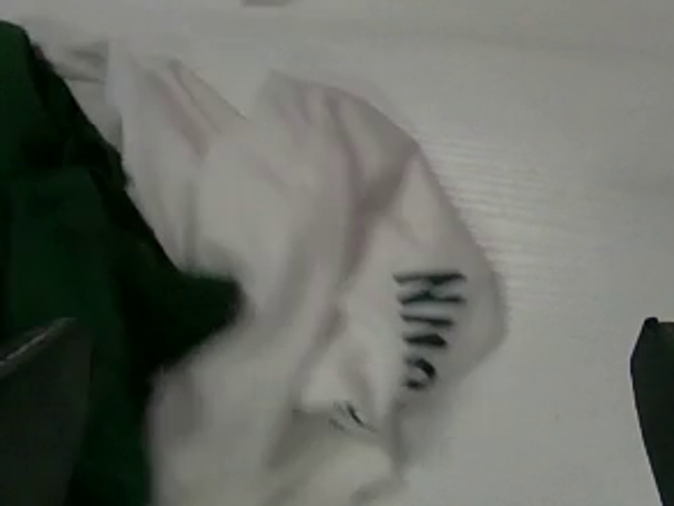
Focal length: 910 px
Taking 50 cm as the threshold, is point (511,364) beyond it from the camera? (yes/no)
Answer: no
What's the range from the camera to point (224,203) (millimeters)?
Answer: 448 mm
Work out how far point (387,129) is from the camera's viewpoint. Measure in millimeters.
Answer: 432 mm
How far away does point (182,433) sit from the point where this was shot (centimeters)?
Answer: 42.3 cm
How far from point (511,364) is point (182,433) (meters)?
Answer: 0.154 m
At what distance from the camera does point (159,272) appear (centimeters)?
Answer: 41.1 cm
